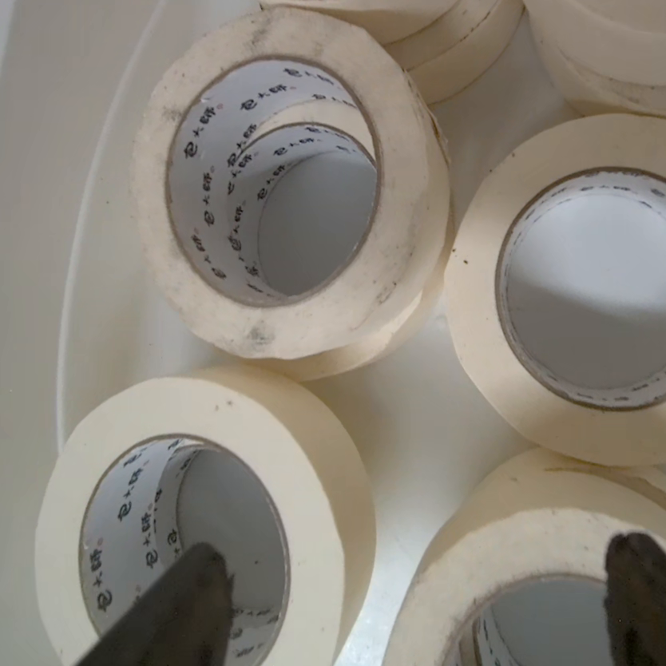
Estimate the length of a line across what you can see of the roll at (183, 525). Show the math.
Physical size ≈ 11.7 cm
Edges: (64, 448), (347, 632)
Apparent size = √((347 - 64)² + (632 - 448)²) = 338 px
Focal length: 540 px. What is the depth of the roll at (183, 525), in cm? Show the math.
Distance from the camera = focal length × physical size / apparent size = 540 × 11.7 / 338 = 18.7 cm
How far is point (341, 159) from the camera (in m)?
0.248
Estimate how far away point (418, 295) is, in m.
0.199
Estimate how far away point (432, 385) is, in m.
0.231
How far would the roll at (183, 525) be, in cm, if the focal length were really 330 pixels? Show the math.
Distance from the camera = focal length × physical size / apparent size = 330 × 11.7 / 338 = 11.4 cm
